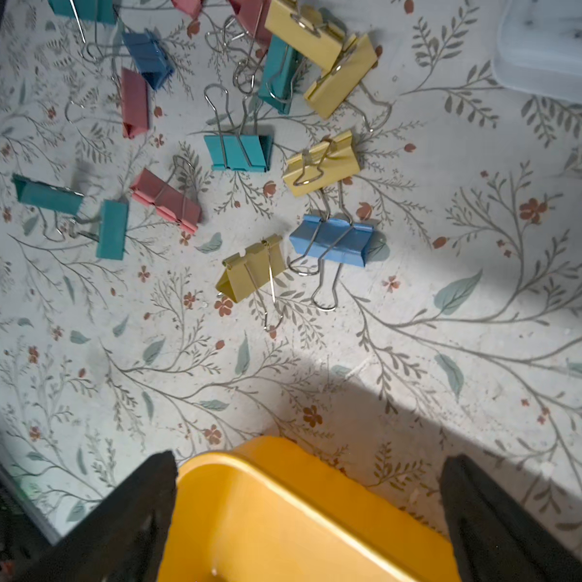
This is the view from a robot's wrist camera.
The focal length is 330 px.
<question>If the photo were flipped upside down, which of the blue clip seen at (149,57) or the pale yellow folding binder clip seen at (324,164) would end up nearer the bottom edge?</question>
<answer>the blue clip</answer>
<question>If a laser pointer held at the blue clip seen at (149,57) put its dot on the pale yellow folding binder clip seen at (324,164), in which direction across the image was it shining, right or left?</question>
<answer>right</answer>
